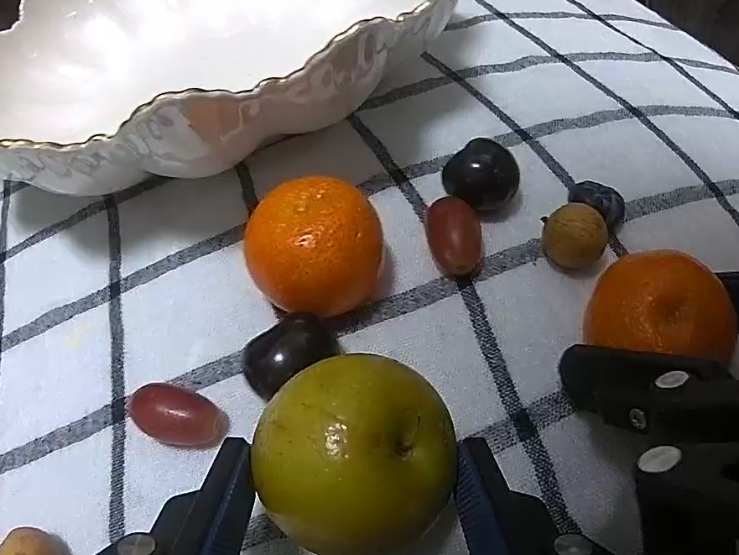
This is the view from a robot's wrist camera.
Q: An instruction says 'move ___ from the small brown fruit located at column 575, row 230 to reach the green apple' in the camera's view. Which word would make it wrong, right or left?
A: right
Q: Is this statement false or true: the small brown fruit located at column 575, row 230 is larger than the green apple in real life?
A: false
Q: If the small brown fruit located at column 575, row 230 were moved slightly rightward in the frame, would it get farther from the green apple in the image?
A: yes
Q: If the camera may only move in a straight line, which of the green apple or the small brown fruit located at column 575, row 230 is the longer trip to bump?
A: the small brown fruit
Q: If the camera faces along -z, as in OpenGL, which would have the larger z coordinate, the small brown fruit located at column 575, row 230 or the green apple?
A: the green apple
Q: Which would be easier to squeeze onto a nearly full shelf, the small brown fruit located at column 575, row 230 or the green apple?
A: the small brown fruit
